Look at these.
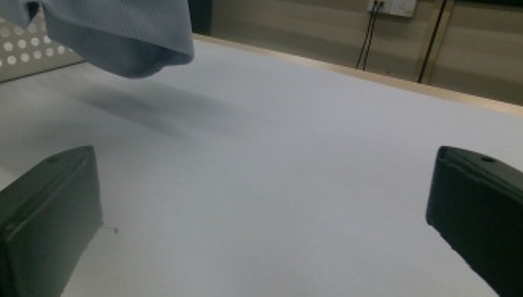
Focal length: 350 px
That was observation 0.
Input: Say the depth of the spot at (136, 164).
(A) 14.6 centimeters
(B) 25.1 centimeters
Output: (B)
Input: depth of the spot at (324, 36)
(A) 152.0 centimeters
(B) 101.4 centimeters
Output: (A)
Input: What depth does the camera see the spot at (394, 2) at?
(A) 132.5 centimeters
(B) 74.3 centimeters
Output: (A)
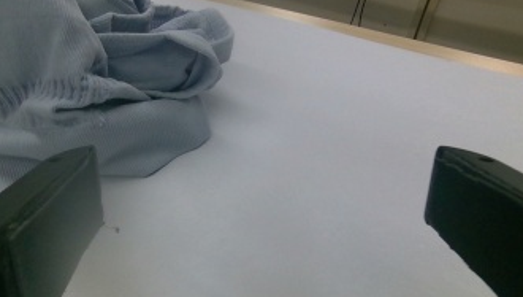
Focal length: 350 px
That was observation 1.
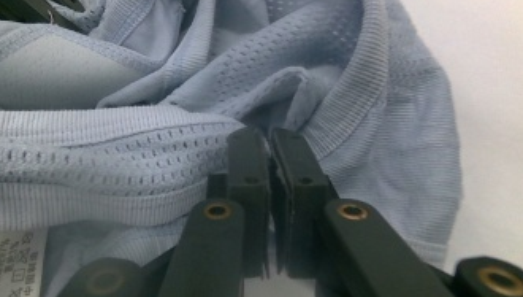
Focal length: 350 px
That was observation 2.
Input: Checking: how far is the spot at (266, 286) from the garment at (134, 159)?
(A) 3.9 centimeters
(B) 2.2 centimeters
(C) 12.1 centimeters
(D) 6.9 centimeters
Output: (D)
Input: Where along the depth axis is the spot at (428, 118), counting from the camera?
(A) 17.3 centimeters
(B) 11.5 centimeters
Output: (B)
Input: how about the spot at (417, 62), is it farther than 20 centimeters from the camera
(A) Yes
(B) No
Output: (B)
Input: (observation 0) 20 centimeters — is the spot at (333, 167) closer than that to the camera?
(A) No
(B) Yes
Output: (A)
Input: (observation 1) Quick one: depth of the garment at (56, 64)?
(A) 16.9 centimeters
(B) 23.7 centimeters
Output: (A)
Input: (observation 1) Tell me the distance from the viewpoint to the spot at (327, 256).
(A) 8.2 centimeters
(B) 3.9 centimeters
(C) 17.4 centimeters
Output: (C)
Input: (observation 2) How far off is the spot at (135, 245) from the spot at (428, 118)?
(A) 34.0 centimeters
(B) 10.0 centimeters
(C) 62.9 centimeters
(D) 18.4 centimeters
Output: (B)
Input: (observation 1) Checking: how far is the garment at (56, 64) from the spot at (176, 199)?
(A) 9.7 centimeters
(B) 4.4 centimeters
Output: (A)
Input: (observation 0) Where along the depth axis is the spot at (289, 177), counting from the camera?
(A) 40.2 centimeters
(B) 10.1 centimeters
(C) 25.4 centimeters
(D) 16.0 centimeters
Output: (C)
